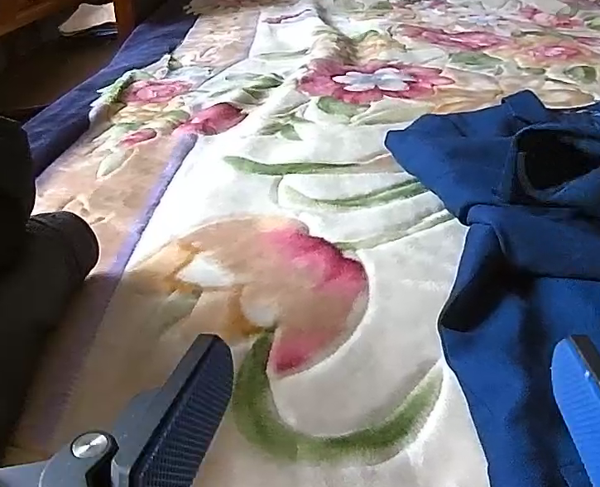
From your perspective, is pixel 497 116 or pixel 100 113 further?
pixel 100 113

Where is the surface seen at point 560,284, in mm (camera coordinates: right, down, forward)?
(146, 25, 262)

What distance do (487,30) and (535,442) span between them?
0.986 m

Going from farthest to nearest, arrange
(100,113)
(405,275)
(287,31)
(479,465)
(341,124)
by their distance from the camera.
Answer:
(287,31) > (100,113) > (341,124) > (405,275) > (479,465)

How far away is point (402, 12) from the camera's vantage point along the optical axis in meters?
1.122

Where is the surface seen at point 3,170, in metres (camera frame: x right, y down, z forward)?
(-0.164, -0.036, 0.243)

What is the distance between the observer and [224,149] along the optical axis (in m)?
0.486

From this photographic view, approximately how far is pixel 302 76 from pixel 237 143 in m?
0.192

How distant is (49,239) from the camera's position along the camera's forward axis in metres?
0.283

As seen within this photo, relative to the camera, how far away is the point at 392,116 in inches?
20.61

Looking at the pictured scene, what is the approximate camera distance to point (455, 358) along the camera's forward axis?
0.232m

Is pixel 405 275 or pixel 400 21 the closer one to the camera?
pixel 405 275

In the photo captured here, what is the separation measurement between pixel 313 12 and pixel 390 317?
94.3cm

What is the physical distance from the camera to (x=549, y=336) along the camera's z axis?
0.238 m

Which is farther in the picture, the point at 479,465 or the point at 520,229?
the point at 520,229

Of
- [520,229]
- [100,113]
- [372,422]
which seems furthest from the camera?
[100,113]

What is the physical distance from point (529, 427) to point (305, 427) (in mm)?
99

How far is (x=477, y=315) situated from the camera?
25.7 centimetres

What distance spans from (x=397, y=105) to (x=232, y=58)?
1.284 ft

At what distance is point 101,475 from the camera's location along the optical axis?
0.254 ft

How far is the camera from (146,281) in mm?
325

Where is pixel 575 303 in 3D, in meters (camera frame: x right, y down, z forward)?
(0.149, 0.035, 0.249)

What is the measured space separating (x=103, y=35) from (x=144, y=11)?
0.244 metres
